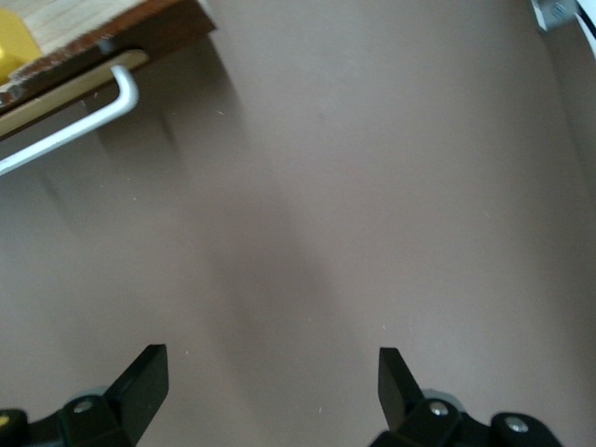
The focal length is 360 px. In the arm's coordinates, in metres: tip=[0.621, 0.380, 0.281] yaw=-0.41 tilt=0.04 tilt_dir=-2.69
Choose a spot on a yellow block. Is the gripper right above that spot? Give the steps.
Yellow block: pixel (20, 50)
Spot straight below the gripper: (295, 239)
Gap right in the picture ≈ -0.207 m
Gap up in the picture ≈ 0.179 m
Picture right, in the arm's axes = (cos(yaw), sin(yaw)) = (cos(-0.41), sin(-0.41)) = (0.917, -0.399)
Picture up, in the arm's axes = (-sin(yaw), cos(yaw)) = (0.399, 0.917)
Move = gap right * picture right + gap up * picture up = -0.207 * (0.917, -0.399) + 0.179 * (0.399, 0.917) = (-0.118, 0.247) m
New position = tip + move = (0.621, 0.380) + (-0.118, 0.247) = (0.503, 0.627) m
Length of the move = sqrt((-0.118)^2 + 0.247^2) = 0.274 m
Lined up (within 0.02 m)? 0.274 >= 0.02, so no
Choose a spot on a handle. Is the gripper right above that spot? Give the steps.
Handle: pixel (127, 100)
Spot straight below the gripper: (295, 239)
Gap right in the picture ≈ -0.128 m
Gap up in the picture ≈ 0.141 m
Picture right, in the arm's axes = (cos(yaw), sin(yaw)) = (cos(-0.41), sin(-0.41)) = (0.917, -0.399)
Picture up, in the arm's axes = (-sin(yaw), cos(yaw)) = (0.399, 0.917)
Move = gap right * picture right + gap up * picture up = -0.128 * (0.917, -0.399) + 0.141 * (0.399, 0.917) = (-0.061, 0.180) m
New position = tip + move = (0.621, 0.380) + (-0.061, 0.180) = (0.560, 0.560) m
Length of the move = sqrt((-0.061)^2 + 0.180^2) = 0.190 m
Lined up (within 0.02 m)? 0.190 >= 0.02, so no
